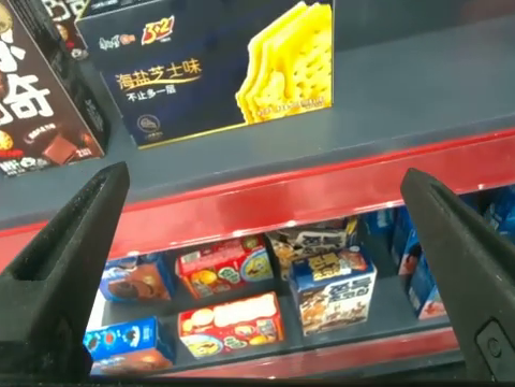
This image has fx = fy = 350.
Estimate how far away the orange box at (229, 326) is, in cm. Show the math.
Real span ≈ 15.6 cm
Endpoints: (180, 338), (280, 315)
Span in the image = √((280 − 180)² + (338 − 315)²) = 103 px
Depth = focal length × real span ÷ span in the image = 350 × 15.6 ÷ 103 = 53.0 cm
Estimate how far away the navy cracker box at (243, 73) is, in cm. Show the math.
Real span ≈ 16.5 cm
Endpoints: (101, 73), (330, 73)
Span in the image = 330 − 101 = 229 px
Depth = focal length × real span ÷ span in the image = 350 × 16.5 ÷ 229 = 25.2 cm
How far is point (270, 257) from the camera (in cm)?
62.0
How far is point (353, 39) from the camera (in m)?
0.339
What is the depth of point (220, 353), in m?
0.572
